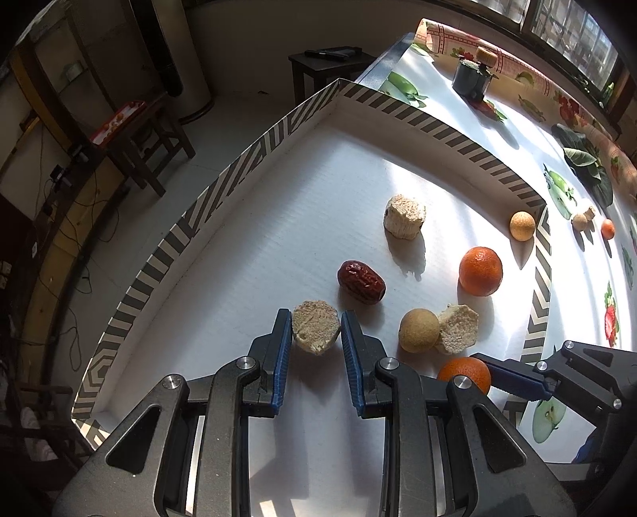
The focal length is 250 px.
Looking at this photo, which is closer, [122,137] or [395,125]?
[395,125]

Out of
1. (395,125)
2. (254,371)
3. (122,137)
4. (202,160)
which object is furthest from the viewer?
(202,160)

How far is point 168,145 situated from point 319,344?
5.281 ft

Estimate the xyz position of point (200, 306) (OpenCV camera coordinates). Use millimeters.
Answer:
(-68, 27, 133)

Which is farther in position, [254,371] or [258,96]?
[258,96]

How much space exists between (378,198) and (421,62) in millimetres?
337

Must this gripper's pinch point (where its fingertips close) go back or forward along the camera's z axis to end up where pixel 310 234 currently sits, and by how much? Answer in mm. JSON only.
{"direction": "forward", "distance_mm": 25}

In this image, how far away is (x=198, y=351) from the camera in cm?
12.4

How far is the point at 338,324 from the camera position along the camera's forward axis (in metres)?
0.12

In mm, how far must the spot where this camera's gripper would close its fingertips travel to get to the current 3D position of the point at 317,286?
23

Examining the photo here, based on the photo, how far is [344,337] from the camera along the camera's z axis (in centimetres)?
10.6

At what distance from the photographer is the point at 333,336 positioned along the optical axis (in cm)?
11.2

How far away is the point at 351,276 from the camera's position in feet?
0.43

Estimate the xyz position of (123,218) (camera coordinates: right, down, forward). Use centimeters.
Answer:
(-109.8, -23.5, 107.6)

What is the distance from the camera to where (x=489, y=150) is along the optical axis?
214mm

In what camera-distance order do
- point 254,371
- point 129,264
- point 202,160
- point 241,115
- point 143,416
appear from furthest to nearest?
point 241,115, point 202,160, point 129,264, point 254,371, point 143,416

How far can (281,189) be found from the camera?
0.17 m

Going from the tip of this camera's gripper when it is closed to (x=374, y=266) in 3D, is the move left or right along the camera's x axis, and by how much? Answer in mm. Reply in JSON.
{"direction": "right", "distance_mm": 37}

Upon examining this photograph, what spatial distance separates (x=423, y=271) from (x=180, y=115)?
6.154 ft

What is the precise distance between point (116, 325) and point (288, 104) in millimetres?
1704

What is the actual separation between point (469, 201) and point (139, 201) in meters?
1.51

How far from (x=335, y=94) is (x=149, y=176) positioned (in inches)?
48.04

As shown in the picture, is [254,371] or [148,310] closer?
[254,371]

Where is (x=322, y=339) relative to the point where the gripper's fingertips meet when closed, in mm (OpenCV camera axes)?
(3, 3, -20)

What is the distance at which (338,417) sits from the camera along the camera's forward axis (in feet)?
0.38

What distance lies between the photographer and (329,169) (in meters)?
0.18

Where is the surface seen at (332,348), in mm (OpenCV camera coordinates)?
(9, 50, 130)
